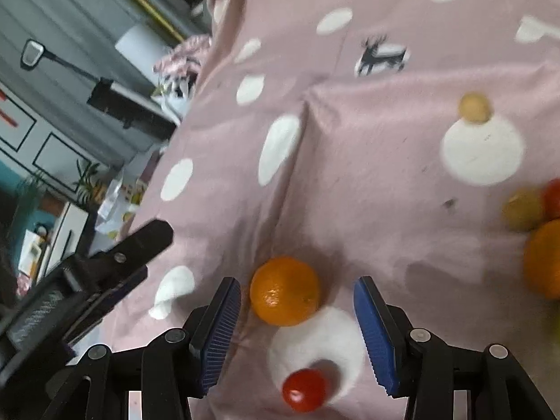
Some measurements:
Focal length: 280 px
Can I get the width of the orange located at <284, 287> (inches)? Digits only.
1.7
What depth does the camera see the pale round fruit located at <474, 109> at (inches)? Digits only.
6.7
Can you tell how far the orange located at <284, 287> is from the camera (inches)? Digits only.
6.2
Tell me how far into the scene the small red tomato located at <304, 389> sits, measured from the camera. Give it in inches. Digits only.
5.3
